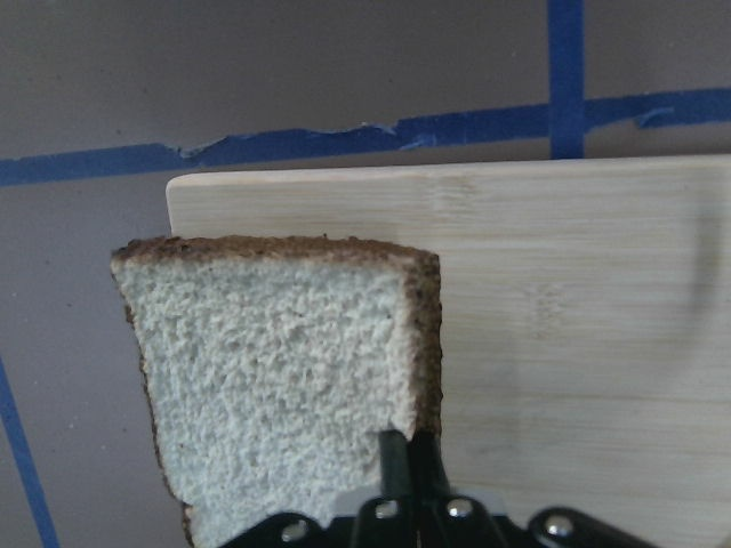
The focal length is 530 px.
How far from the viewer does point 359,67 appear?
172mm

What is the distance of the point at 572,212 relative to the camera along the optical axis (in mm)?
165

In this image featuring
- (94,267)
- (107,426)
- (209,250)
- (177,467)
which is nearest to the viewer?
(209,250)

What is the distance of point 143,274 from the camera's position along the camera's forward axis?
0.539 ft

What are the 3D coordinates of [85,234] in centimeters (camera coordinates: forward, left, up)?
(20.8, 11.1, 1.6)

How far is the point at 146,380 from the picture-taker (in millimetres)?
176

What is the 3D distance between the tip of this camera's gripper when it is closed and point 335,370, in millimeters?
36

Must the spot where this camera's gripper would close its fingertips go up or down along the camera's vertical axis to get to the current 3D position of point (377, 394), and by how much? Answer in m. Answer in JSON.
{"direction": "up", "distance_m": 0.021}

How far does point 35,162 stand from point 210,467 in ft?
0.437

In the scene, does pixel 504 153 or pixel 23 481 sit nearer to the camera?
pixel 504 153

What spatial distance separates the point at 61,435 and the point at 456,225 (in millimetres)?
203

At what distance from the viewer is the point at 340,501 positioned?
0.575 ft

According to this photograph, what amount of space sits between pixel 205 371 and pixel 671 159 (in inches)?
6.21

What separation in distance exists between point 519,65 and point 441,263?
0.215 feet

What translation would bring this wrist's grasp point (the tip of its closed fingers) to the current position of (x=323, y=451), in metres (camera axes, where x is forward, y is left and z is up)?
(0.012, 0.026, 0.000)

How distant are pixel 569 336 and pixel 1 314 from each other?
0.230 meters

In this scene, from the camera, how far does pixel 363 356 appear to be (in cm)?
16.0

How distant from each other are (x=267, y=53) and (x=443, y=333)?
4.35 inches

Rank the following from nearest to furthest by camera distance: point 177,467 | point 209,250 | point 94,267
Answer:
point 209,250, point 177,467, point 94,267

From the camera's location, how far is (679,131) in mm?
161

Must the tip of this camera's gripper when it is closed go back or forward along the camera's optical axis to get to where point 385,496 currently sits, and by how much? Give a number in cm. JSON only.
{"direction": "back", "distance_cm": 3.8}

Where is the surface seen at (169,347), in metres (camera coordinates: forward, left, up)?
(0.170, 0.063, -0.024)

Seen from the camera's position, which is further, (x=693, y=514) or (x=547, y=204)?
(x=693, y=514)

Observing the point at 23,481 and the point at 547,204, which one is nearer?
the point at 547,204

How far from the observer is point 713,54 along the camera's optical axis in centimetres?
15.3

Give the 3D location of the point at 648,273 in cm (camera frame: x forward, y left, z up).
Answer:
(16.6, -8.8, 0.0)

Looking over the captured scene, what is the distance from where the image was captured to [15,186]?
0.681 ft
